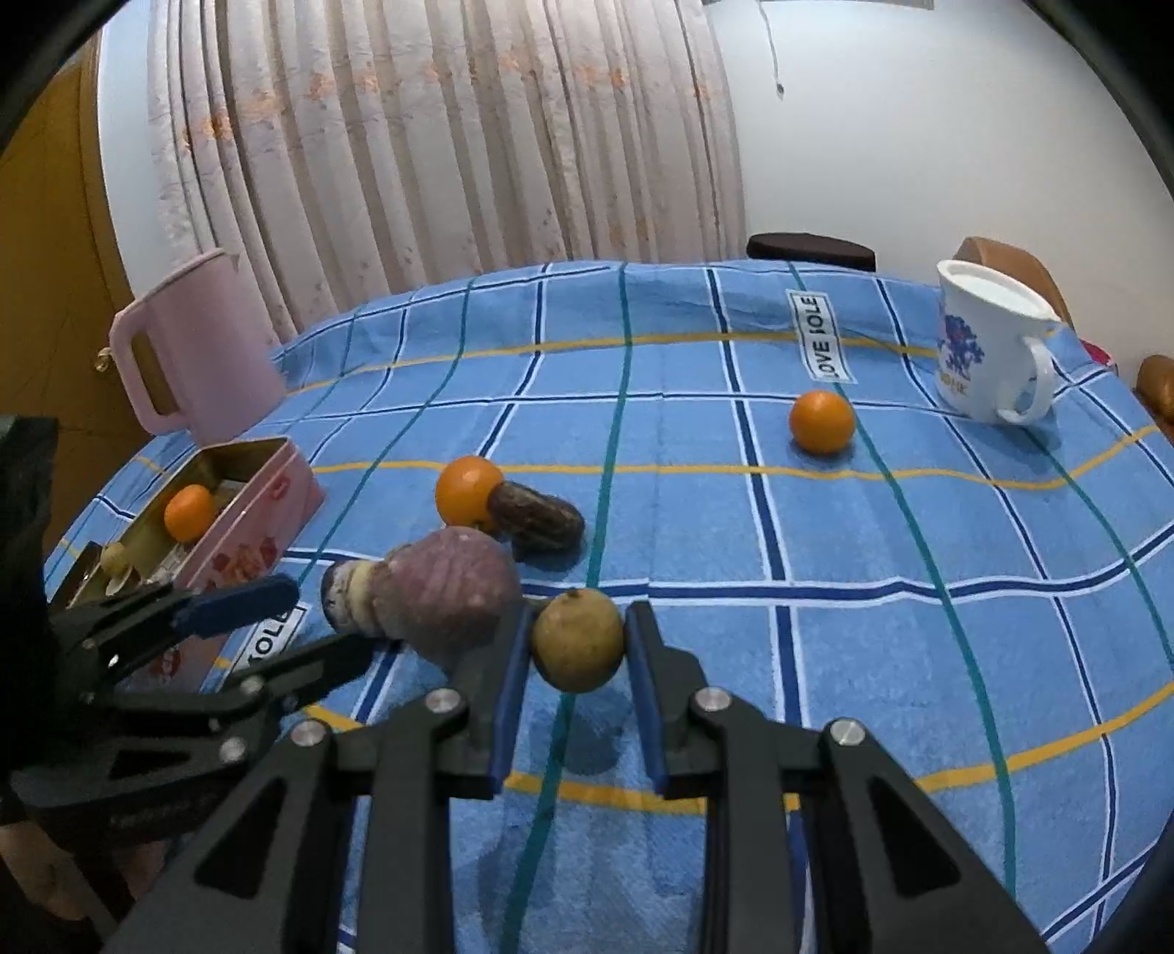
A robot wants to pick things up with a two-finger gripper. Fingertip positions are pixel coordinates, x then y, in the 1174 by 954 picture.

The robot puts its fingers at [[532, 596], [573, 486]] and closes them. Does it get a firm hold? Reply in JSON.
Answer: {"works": true}

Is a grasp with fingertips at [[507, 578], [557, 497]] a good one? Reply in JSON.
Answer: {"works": true}

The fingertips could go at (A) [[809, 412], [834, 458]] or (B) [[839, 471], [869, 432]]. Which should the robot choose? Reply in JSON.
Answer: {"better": "A", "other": "slips"}

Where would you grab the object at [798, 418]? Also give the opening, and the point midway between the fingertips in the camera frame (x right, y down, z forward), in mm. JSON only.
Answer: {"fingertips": [[764, 420], [875, 443]], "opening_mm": 67, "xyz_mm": [137, -39, 219]}

